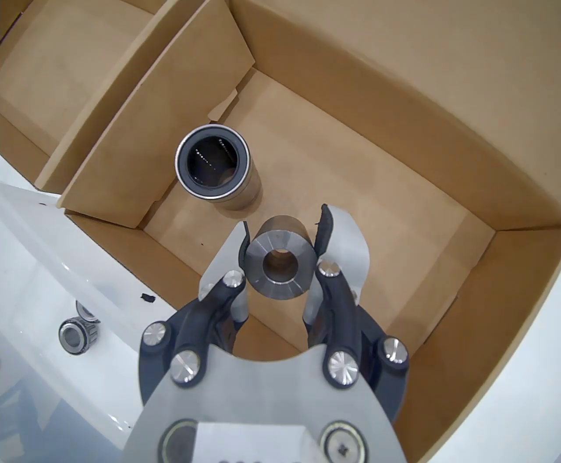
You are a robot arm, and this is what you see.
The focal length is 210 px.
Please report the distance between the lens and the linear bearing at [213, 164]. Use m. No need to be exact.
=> It's 0.16 m away.
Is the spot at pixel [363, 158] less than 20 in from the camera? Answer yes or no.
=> Yes.
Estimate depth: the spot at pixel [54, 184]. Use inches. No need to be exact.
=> Roughly 6 in.
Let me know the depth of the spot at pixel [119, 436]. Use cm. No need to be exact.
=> That's 20 cm.
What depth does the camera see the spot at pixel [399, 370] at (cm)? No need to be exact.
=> It's 6 cm away.
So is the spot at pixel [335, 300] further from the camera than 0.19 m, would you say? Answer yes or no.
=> No.
